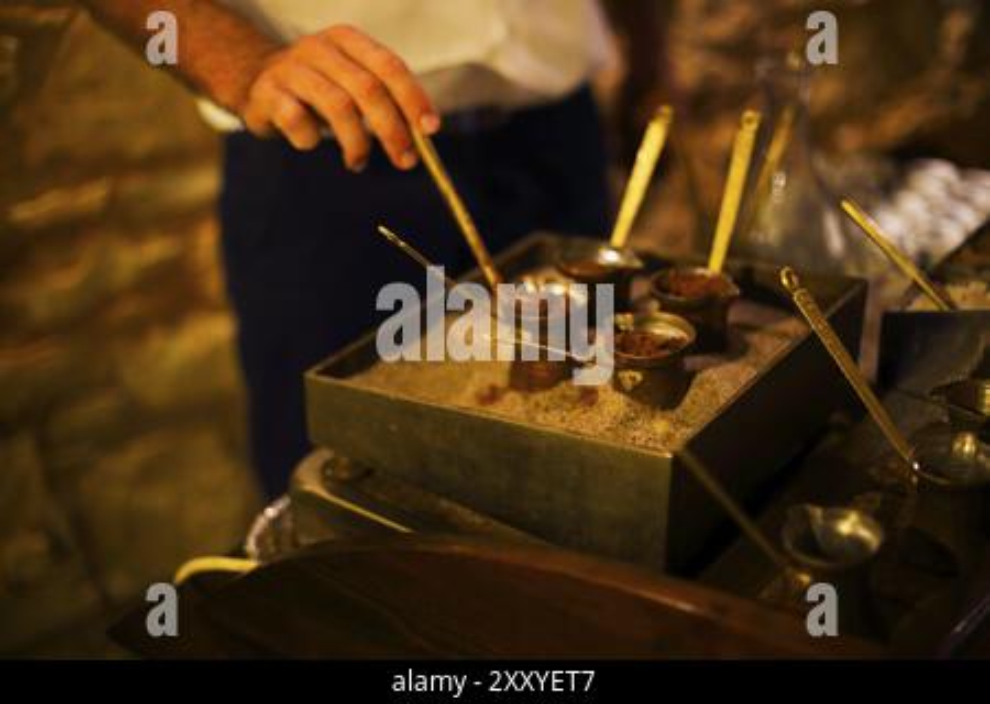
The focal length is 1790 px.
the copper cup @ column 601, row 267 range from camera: 4.8 ft.
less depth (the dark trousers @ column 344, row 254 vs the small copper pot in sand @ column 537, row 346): The small copper pot in sand.
